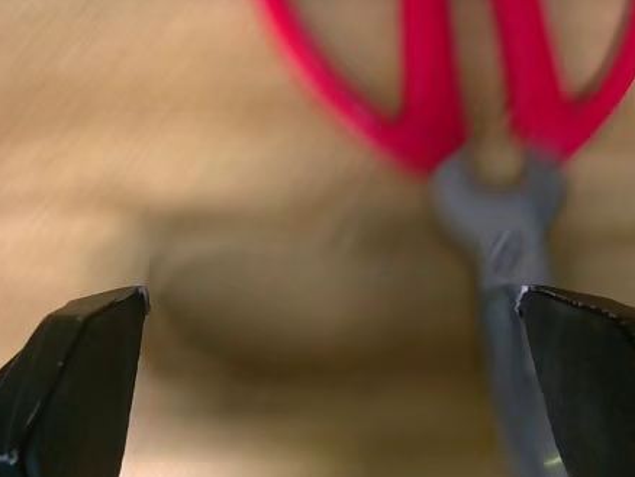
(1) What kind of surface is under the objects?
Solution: A light brown, wood-like surface
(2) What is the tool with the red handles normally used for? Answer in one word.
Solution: Cutting
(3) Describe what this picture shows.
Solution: A blurry close-up shows a tool with red handles and grey metal blades, like scissors or shears, on a light brown surface between two dark gripper fingers.
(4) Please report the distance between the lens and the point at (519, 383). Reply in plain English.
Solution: It's roughly 10.6 cm from the lens.
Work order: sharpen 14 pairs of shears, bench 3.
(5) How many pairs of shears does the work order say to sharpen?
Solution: 14 pairs
